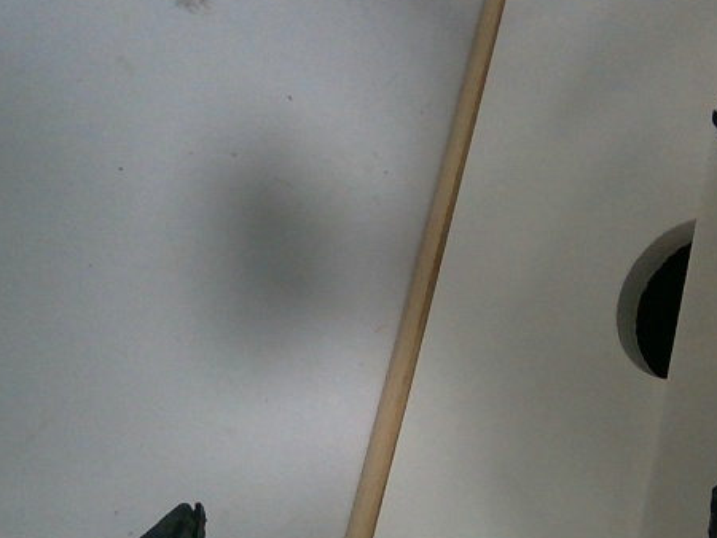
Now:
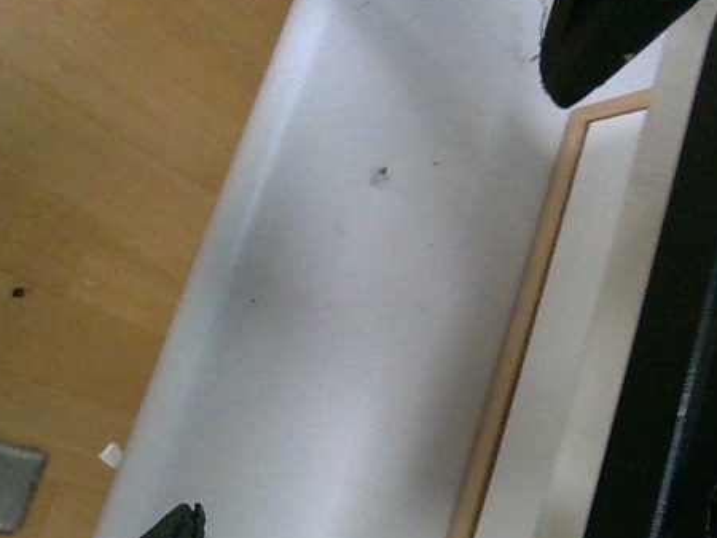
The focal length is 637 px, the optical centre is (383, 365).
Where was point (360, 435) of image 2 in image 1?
[191, 346]
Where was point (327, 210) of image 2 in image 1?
[105, 35]
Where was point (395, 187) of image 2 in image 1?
[220, 11]
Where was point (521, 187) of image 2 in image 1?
[428, 30]
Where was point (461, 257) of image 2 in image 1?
[338, 114]
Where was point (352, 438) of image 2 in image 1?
[178, 350]
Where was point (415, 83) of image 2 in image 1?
out of view
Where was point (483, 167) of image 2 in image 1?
out of view
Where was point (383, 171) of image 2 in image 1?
out of view
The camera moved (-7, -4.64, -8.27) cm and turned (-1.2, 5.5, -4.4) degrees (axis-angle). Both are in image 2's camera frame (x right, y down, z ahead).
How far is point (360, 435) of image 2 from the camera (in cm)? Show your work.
In image 1: (191, 346)
Lens distortion: small
Corrected for the turn = (191, 346) rotated by (1.2, -5.5, 4.4) degrees = (125, 314)
Shift in x = 125 - 360 = -235 px
Pixels from centre = 125 - 383 = -258 px
Depth = (focal length × move right - pixels from centre × move ahead) / shift = (637 × (-7) - (-258) × (-8.27)) / (-235) = (-4459 - 2133.66) / (-235) = -6592.66 / (-235) = 28.1 cm
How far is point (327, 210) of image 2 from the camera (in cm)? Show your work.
In image 1: (105, 35)
Lens distortion: small
Corrected for the turn = (105, 35) rotated by (1.2, -5.5, 4.4) degrees = (54, -22)
Shift in x = 54 - 327 = -273 px
Pixels from centre = 54 - 383 = -329 px
Depth = (focal length × move right - pixels from centre × move ahead) / shift = (637 × (-7) - (-329) × (-8.27)) / (-273) = (-4459 - 2720.83) / (-273) = -7179.83 / (-273) = 26.3 cm
